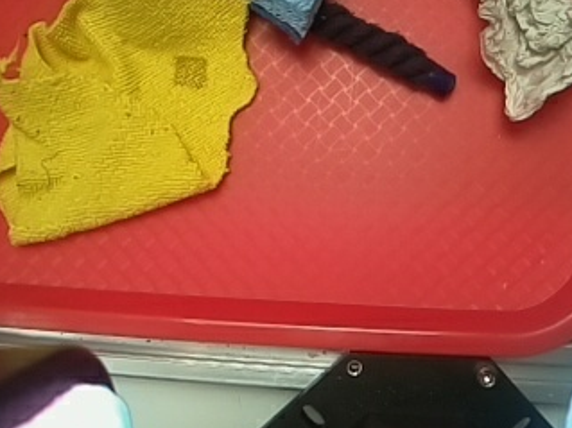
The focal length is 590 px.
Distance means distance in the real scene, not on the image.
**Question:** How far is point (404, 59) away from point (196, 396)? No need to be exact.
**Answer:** ~19 cm.

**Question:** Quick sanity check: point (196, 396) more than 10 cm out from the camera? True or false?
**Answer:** True.

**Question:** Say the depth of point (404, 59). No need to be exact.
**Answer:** ~27 cm.

